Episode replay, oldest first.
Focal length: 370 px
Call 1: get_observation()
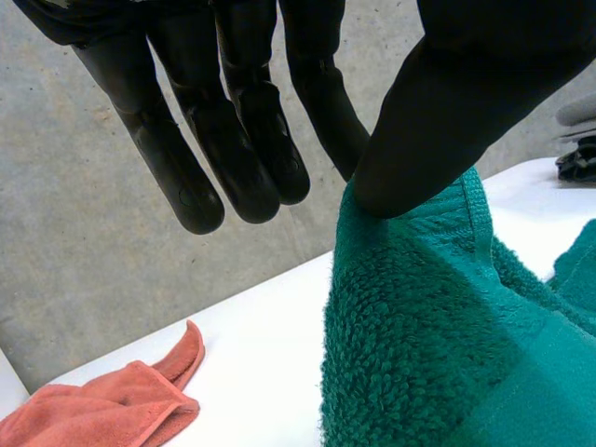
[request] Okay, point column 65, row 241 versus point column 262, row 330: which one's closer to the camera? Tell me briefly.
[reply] Going with point column 262, row 330.
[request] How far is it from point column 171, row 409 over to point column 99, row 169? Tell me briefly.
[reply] About 18in apart.
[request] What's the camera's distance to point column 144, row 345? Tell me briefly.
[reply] 26in, roughly.
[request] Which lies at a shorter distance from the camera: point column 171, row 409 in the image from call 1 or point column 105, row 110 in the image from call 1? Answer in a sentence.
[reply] Point column 171, row 409 in the image from call 1 is the nearer one.
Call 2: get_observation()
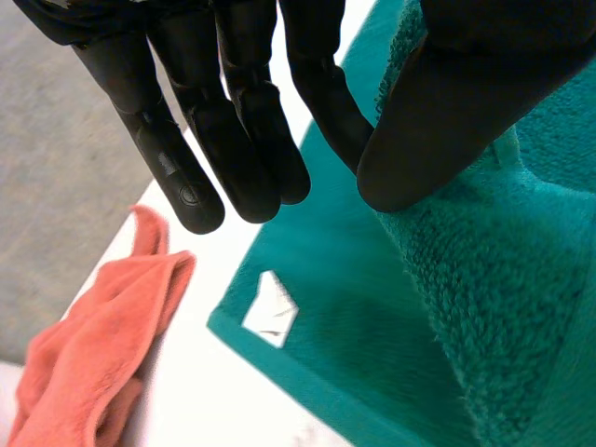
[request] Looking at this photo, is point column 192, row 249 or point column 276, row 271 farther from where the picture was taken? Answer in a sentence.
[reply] The more distant is point column 192, row 249.
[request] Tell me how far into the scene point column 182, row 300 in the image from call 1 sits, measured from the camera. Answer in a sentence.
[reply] It's about 29in away.
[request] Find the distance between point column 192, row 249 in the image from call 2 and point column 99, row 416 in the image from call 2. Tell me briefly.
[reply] 7in
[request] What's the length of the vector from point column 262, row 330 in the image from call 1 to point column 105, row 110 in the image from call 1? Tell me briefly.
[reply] Close to 19in.
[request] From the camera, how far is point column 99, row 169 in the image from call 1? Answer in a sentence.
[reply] It's 26in away.
